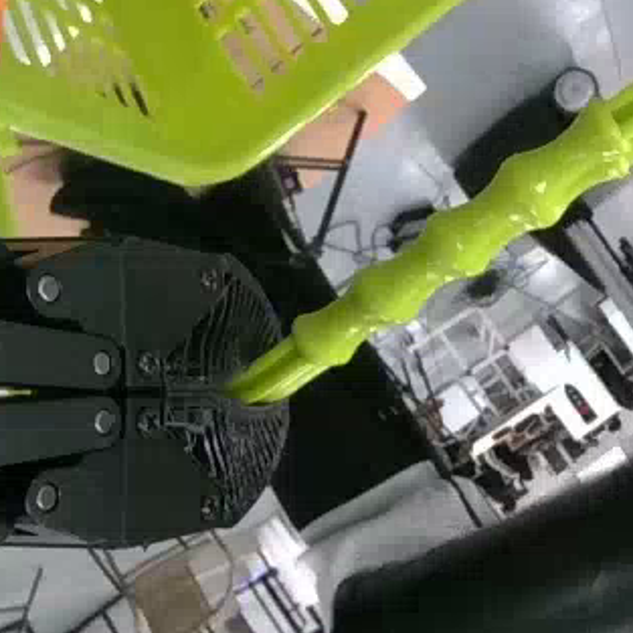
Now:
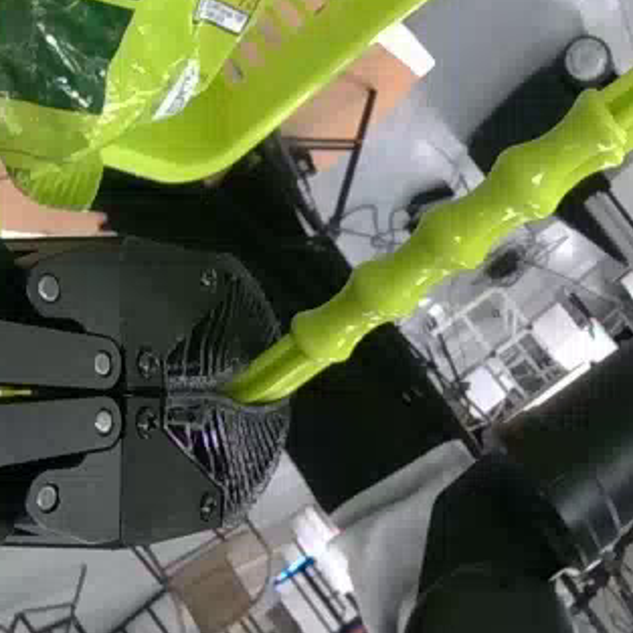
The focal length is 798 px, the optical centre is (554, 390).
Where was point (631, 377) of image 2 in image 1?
moved
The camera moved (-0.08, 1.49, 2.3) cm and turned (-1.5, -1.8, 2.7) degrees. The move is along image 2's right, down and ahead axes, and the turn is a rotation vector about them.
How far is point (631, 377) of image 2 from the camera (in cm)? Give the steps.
In image 1: it moved, so can't triangulate
Depth by eye ~ 39.6 cm
